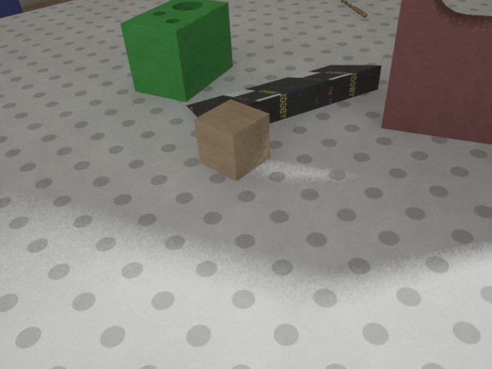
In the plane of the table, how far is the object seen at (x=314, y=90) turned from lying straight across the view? Around 28°
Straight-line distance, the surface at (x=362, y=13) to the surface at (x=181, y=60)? Around 25.7 cm
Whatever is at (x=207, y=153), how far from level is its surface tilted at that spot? Around 90°
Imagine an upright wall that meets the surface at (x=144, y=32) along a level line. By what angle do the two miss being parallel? Around 0°
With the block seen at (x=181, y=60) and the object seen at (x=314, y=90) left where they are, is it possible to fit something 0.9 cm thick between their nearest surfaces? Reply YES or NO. NO
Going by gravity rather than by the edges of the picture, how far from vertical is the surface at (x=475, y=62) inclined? Around 0°
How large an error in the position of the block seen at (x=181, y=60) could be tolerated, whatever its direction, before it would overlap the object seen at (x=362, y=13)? Around 18.3 cm
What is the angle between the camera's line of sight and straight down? Around 52°
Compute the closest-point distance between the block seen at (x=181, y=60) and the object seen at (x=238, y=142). Around 7.2 cm
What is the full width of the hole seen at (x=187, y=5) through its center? Around 2.5 cm
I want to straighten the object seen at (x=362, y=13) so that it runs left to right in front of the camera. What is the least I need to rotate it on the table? Around 78°
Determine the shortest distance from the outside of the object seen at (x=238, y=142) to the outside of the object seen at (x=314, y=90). Around 0.8 cm
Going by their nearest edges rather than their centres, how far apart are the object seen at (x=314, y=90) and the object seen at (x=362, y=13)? Around 13.5 cm
